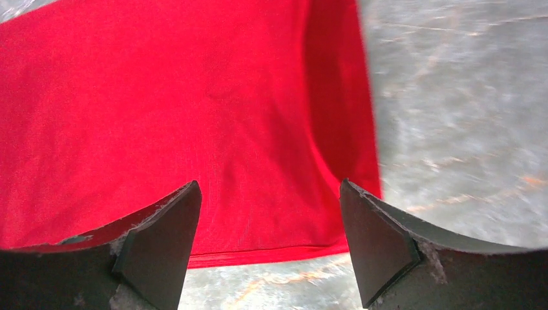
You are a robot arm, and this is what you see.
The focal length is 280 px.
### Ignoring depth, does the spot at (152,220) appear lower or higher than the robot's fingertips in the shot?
In the shot, the spot at (152,220) appears lower than the robot's fingertips.

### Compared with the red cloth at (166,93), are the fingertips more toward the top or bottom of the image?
The fingertips are closer to the bottom edge than the red cloth at (166,93).

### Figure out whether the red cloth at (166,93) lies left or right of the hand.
Going by the photo, left.

